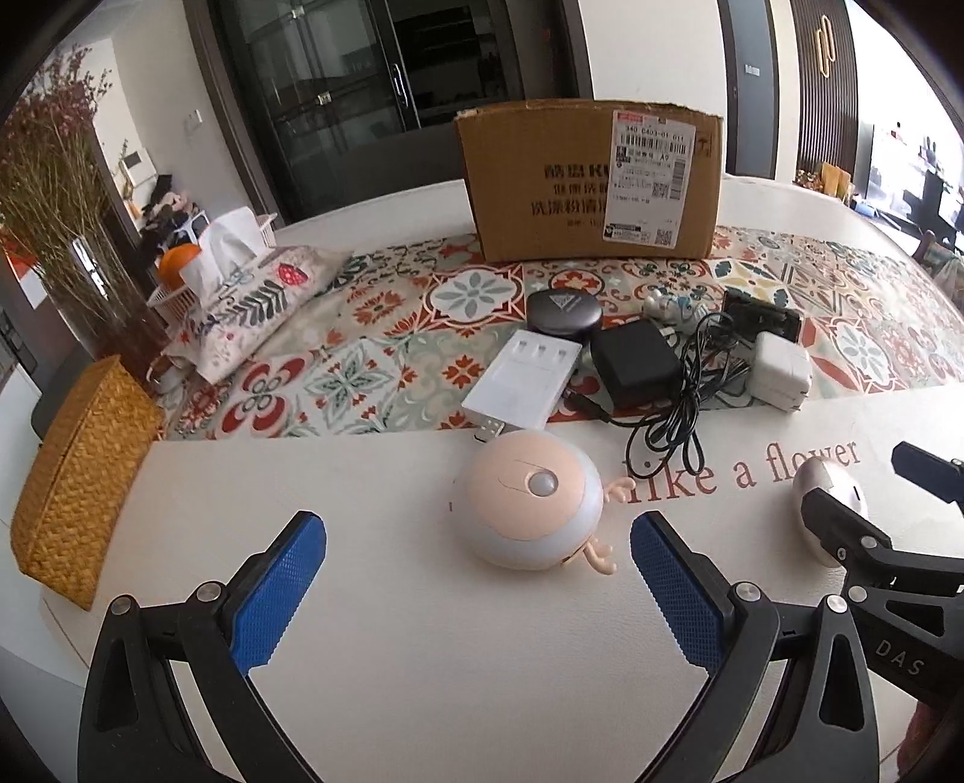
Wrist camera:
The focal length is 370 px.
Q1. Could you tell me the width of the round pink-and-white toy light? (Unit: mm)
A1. approximately 71mm

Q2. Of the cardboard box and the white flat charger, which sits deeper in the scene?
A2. the cardboard box

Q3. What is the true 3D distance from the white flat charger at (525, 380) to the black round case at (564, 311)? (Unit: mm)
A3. approximately 61mm

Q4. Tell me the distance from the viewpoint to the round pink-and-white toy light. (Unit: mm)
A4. approximately 152mm

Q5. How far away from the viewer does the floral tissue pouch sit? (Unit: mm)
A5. approximately 322mm

